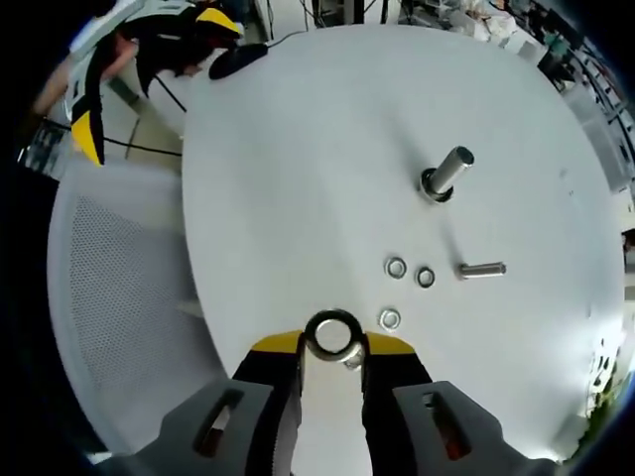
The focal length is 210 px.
How far is the large washer at (333, 334) from pixel (361, 240)?
84 mm
Check whether the distance from the camera to the large washer at (333, 334) exceeds 110 mm.
yep
I'd like to know which is nearer the camera: pixel (402, 101) or pixel (162, 307).
pixel (162, 307)
What is the direct line distance between pixel (402, 101) and pixel (162, 307)?
371 mm
how far between pixel (357, 398) and pixel (242, 339)
120 mm
What's the distance from my viewpoint to pixel (243, 309)?
176 mm
